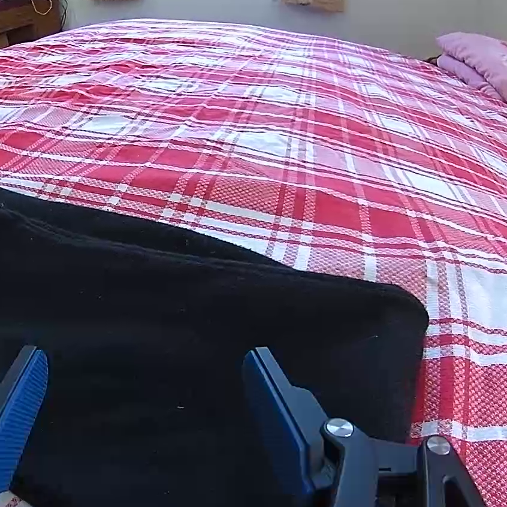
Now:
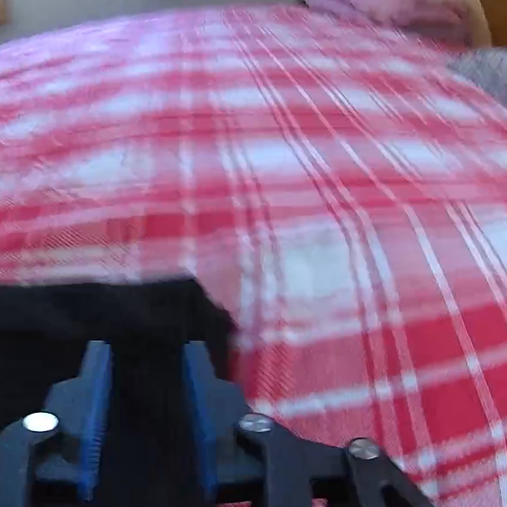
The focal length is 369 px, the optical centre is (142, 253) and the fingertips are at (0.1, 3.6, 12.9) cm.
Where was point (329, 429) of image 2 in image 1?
out of view
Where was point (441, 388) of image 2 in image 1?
out of view
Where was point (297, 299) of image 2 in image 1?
[478, 322]
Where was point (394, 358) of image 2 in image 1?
out of view
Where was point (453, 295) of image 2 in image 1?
out of view
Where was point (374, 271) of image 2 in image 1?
out of view
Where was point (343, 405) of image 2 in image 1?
out of view
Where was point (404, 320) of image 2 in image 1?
out of view
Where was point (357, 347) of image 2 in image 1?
out of view
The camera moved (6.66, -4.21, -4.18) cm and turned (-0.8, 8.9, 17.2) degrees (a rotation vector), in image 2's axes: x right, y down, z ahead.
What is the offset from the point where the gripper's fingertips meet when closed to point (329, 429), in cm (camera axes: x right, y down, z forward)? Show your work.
Match in image 1: out of view, so can't triangulate
Depth ≈ 13.6 cm
Right of the camera ≈ 8.4 cm
Down from the camera ≈ 7.9 cm
From the fingertips = (right, down, depth) − fingertips = (8.4, 7.9, 13.6) − (0.1, 3.6, 12.9) = (8.3, 4.3, 0.7) cm
Between the fingers? no
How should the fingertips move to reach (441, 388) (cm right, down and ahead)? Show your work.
Match in image 1: out of view, so can't triangulate
Depth ≈ 12.4 cm
Right of the camera ≈ 14.4 cm
Down from the camera ≈ 6.4 cm
From the fingertips = (right, down, depth) − fingertips = (14.4, 6.4, 12.4) − (0.1, 3.6, 12.9) = (14.3, 2.8, -0.5) cm
Between the fingers? no
